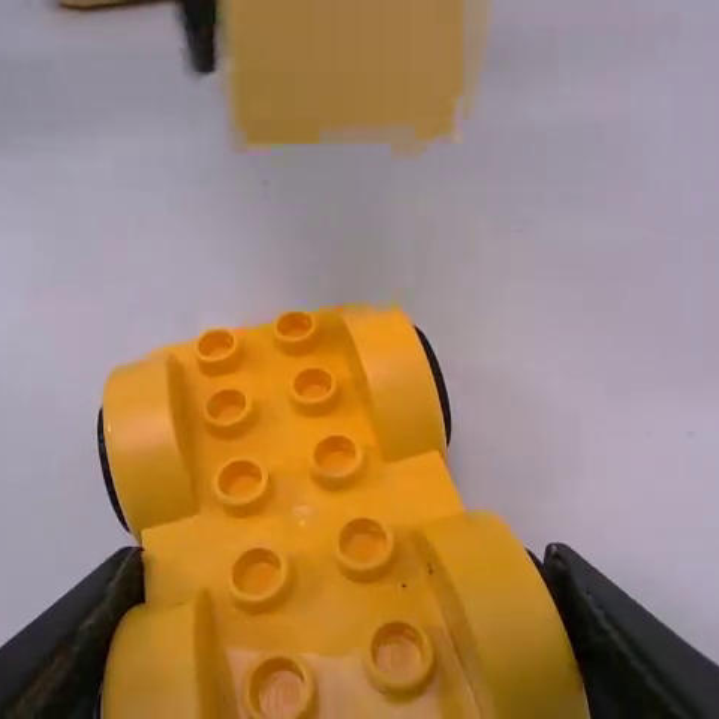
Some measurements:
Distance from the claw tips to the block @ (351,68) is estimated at 76 mm.
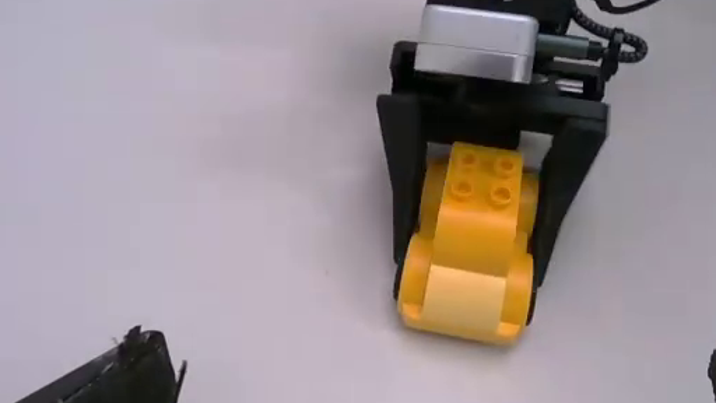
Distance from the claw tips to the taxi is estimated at 136 mm.
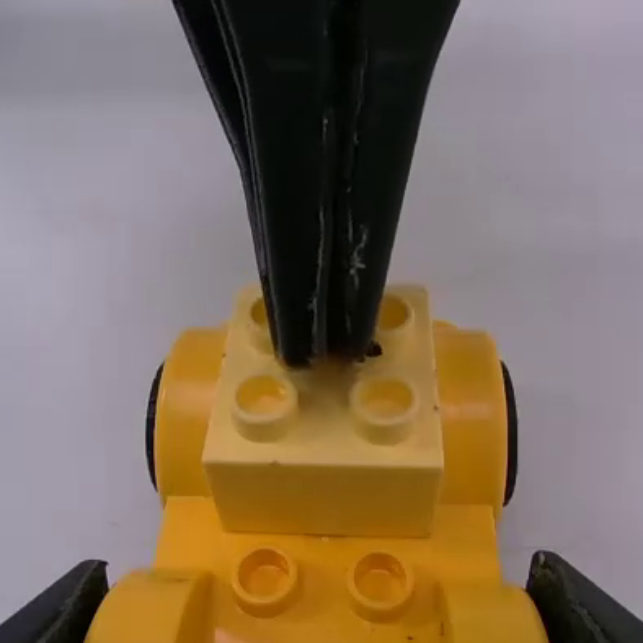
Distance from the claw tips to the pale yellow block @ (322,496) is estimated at 17 mm.
